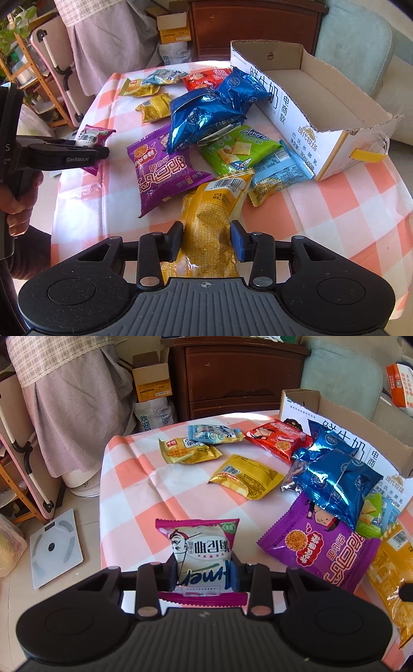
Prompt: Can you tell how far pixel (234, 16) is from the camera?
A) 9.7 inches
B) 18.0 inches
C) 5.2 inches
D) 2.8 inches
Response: B) 18.0 inches

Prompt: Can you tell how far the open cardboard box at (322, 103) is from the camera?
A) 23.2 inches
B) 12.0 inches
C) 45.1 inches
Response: B) 12.0 inches

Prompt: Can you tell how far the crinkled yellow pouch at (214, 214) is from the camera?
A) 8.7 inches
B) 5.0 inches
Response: B) 5.0 inches

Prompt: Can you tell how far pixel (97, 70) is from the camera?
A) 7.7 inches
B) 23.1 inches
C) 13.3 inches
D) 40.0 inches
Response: B) 23.1 inches

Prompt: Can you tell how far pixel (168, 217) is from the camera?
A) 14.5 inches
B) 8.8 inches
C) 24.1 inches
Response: B) 8.8 inches

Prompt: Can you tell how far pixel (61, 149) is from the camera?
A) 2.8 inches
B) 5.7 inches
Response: B) 5.7 inches

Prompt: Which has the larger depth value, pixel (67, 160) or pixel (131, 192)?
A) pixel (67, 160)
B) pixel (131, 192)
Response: B) pixel (131, 192)

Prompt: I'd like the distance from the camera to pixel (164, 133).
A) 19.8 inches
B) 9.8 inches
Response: B) 9.8 inches

